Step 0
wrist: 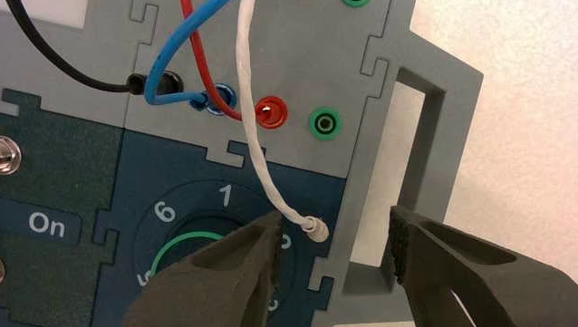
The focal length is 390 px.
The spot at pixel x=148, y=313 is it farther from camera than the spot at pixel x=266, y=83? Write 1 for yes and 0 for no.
0
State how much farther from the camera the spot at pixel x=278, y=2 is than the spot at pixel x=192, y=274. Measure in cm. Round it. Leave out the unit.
7
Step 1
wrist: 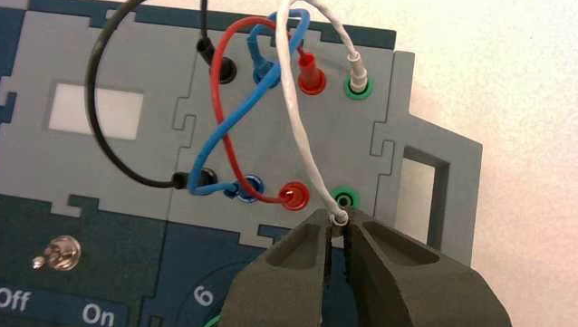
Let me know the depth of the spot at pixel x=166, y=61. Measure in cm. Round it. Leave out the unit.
20
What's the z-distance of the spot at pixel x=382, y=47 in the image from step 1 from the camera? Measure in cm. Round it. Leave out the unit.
19
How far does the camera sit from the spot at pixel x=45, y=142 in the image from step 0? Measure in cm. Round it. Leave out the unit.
17
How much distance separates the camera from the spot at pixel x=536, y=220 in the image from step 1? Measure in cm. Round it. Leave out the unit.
25
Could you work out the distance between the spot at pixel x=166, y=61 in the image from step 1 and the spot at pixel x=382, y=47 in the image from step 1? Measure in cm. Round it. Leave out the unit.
11
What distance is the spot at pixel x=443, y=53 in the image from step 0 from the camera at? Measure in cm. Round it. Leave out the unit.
16
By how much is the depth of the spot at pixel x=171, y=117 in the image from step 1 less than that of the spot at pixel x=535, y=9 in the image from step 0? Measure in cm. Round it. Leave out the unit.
3
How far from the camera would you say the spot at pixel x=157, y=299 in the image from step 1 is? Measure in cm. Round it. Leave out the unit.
19
